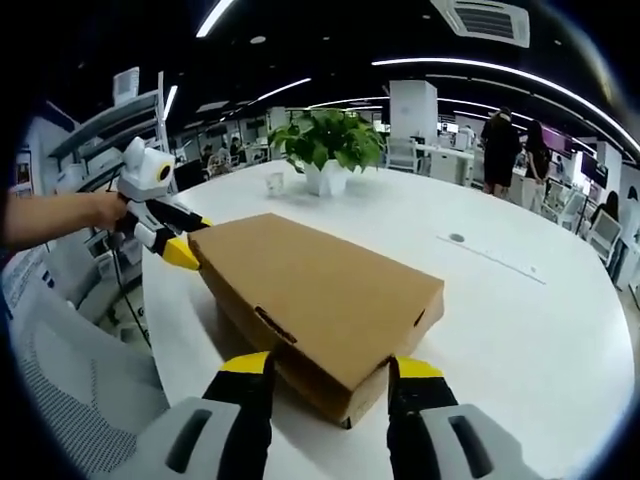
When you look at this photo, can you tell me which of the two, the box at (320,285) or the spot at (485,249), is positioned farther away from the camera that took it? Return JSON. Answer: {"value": "spot at (485,249)"}
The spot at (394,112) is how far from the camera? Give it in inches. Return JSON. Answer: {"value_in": 171.1}
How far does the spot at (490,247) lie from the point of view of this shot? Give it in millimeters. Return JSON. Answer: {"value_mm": 395}
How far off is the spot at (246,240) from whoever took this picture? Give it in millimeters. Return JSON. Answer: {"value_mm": 202}
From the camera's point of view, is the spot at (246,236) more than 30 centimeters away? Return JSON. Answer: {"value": false}
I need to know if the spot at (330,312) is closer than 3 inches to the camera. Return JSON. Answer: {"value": false}
